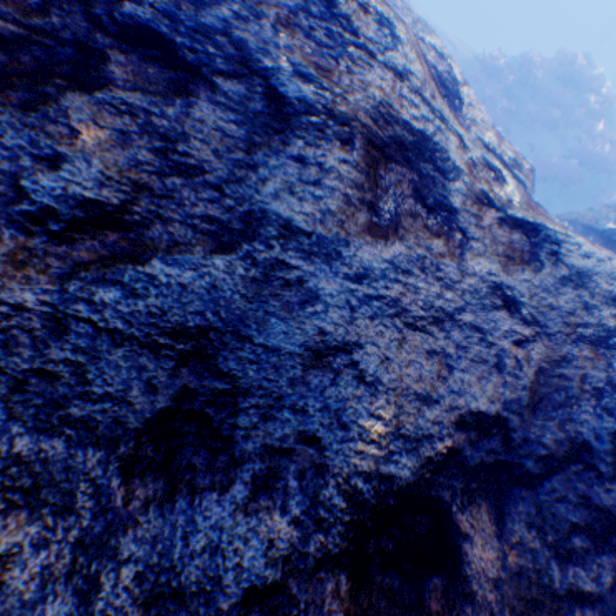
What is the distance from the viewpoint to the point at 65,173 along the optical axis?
6.91 ft

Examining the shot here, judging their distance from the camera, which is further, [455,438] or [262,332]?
[455,438]

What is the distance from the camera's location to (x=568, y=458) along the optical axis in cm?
279

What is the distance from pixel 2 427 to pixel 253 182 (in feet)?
4.21

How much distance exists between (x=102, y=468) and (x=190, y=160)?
1.23 m

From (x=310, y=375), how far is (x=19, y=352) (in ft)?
3.23

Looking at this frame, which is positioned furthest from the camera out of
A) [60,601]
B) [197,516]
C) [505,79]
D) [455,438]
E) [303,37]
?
[505,79]

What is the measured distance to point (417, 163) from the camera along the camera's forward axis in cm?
297

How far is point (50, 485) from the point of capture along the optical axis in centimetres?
180

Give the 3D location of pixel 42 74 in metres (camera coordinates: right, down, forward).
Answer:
(-0.98, -0.88, 2.28)

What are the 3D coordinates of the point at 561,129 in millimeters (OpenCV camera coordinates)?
(10607, -7455, 21075)

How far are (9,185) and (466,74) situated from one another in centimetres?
2192

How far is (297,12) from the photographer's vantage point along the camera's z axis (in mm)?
2947

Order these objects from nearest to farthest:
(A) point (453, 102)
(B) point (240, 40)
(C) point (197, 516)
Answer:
(C) point (197, 516), (B) point (240, 40), (A) point (453, 102)

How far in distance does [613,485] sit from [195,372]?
7.86ft

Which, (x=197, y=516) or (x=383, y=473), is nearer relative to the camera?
(x=197, y=516)

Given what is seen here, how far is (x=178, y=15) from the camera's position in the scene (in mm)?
2605

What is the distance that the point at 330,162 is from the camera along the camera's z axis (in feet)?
8.42

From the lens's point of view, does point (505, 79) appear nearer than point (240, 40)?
No

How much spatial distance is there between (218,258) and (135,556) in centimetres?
109

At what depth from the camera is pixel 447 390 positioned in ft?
8.07

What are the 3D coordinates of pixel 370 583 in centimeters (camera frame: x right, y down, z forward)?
(26, 111, 207)

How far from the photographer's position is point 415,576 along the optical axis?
214 cm
